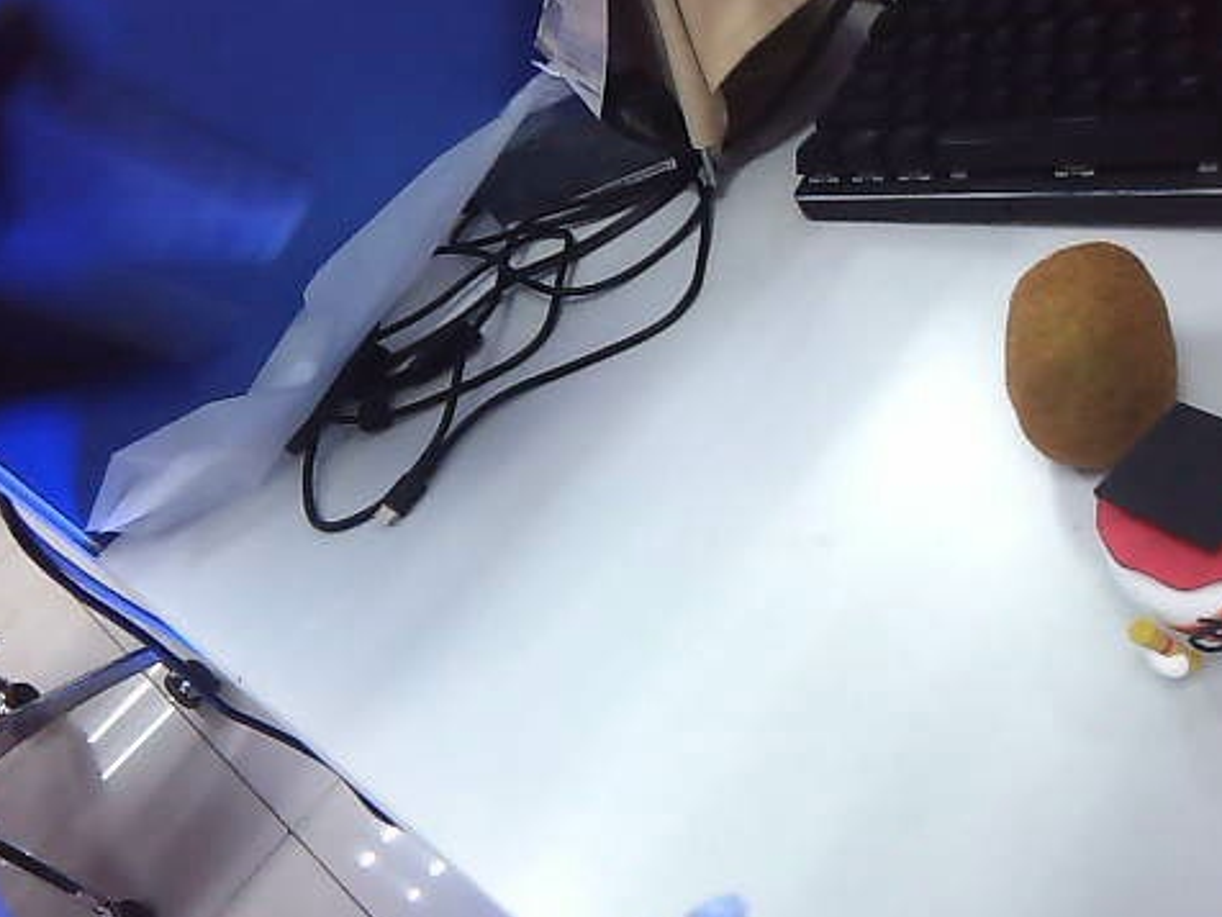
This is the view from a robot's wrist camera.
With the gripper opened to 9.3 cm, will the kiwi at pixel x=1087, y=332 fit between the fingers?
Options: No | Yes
Yes
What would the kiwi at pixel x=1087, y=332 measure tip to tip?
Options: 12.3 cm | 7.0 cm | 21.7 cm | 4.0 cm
7.0 cm
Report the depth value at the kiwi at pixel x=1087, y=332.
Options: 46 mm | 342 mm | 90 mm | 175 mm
342 mm
